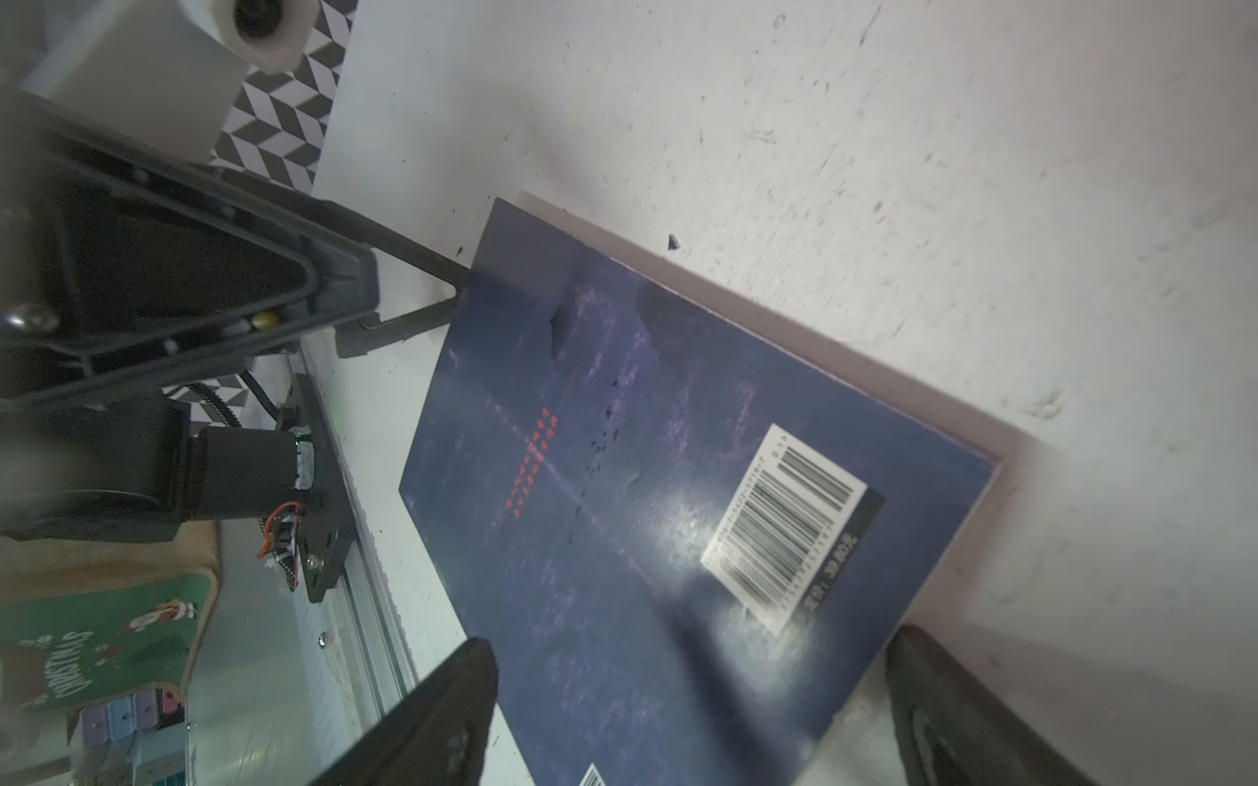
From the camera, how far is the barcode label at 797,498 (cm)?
Approx. 10.1 centimetres.
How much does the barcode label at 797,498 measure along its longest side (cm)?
Approx. 3.8 centimetres.
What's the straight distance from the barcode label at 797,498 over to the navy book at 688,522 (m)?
Approx. 0.030 metres.
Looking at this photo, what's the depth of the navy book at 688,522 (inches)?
Approx. 4.6 inches.
